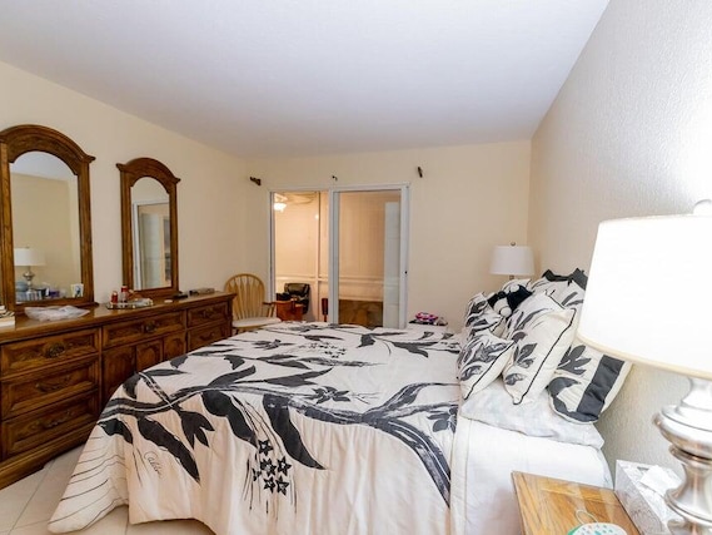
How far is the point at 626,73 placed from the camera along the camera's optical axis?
1.44 m

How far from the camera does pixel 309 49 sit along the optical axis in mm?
2036

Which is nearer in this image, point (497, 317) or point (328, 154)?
point (497, 317)

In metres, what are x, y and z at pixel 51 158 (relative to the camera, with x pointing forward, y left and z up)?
(2.52, 2.10, 0.75)

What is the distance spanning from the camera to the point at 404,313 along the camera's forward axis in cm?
417

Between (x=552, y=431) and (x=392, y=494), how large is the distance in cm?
60

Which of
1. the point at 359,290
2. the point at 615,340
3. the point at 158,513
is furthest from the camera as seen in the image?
the point at 359,290

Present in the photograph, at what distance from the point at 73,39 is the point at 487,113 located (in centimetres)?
279

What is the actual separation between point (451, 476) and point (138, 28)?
2.47m

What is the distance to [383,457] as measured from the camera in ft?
4.24

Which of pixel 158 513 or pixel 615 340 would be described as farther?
pixel 158 513

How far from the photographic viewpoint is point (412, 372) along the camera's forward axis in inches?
71.6

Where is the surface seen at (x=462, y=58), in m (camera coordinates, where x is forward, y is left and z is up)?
(2.11, -0.62, 1.22)

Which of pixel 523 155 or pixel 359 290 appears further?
pixel 359 290

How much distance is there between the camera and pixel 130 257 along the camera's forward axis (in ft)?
10.1

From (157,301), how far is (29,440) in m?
1.29

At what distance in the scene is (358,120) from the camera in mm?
3165

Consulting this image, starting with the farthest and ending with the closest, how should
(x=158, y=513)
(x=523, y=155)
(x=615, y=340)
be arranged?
1. (x=523, y=155)
2. (x=158, y=513)
3. (x=615, y=340)

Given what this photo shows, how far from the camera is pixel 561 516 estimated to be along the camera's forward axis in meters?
0.90

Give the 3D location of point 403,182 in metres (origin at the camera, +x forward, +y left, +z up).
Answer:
(4.07, -0.54, 0.96)

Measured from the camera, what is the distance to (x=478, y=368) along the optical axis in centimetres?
144

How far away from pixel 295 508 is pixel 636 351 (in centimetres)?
131

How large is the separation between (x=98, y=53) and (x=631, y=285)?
2.75 metres
